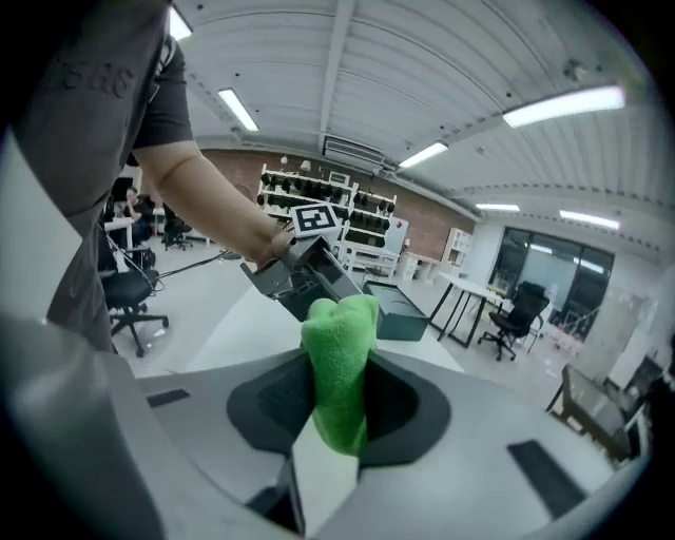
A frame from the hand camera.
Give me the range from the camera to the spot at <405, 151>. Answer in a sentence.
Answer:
The spot at <405, 151> has a depth from the camera of 279.8 cm.
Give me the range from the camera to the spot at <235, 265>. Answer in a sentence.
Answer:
The spot at <235, 265> has a depth from the camera of 266.4 cm.
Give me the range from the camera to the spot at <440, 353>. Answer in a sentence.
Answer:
The spot at <440, 353> has a depth from the camera of 38.0 cm.
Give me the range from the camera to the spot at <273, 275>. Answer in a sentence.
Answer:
The spot at <273, 275> has a depth from the camera of 19.9 cm.
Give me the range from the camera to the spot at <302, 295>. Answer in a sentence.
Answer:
The spot at <302, 295> has a depth from the camera of 23.9 cm.
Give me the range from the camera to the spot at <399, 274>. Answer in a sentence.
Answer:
The spot at <399, 274> has a depth from the camera of 436.7 cm.
